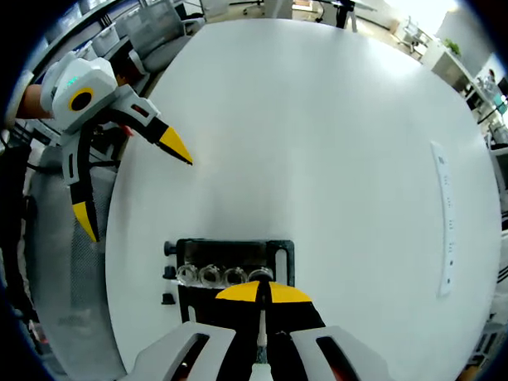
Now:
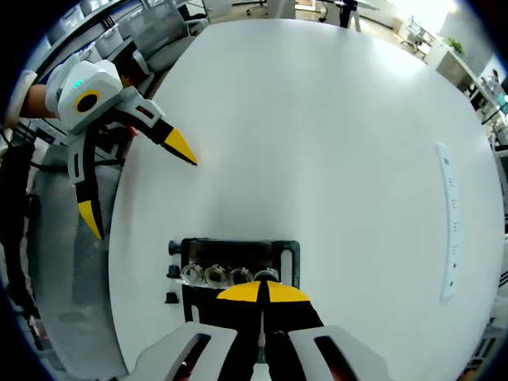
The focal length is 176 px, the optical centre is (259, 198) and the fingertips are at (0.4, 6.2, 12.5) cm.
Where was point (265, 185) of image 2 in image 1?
[260, 185]
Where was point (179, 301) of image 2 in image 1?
[176, 301]
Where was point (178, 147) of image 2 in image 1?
[174, 146]
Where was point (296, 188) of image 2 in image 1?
[290, 187]
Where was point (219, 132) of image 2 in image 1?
[214, 131]
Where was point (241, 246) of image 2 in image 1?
[235, 246]
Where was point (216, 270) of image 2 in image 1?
[211, 270]
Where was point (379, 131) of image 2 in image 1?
[374, 131]
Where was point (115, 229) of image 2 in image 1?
[111, 231]
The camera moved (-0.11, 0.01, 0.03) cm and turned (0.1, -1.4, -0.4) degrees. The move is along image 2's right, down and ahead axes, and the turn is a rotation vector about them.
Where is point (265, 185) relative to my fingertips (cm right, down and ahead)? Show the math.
Same point in image 1: (260, 185)
Lens distortion: small
With the camera's turn undone = (260, 185) rotated by (-0.1, 1.4, 0.4) degrees = (264, 185)
Disparity in x = 264 − 265 = -1 px, too small to triangulate
Depth ≈ 20.6 cm
Right of the camera = (x − centre x) × depth / focal length = (265 − 259) × 20.6 / 176 = 0.7 cm
Down from the camera = (y − centre y) × depth / focal length = (185 − 198) × 20.6 / 176 = -1.5 cm
Offset = (right, down, depth) − fingertips = (0.7, -1.5, 20.6) − (0.4, 6.2, 12.5) = (0.3, -7.7, 8.1) cm
Between the fingers? no
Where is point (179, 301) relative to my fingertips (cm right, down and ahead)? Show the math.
Same point in image 1: (176, 301)
Lens distortion: too large to triangulate
Depth ≈ 18.1 cm
Right of the camera ≈ -10.2 cm
Down from the camera ≈ 13.2 cm
Offset = (right, down, depth) − fingertips = (-10.2, 13.2, 18.1) − (0.4, 6.2, 12.5) = (-10.6, 7.0, 5.6) cm
Between the fingers? no
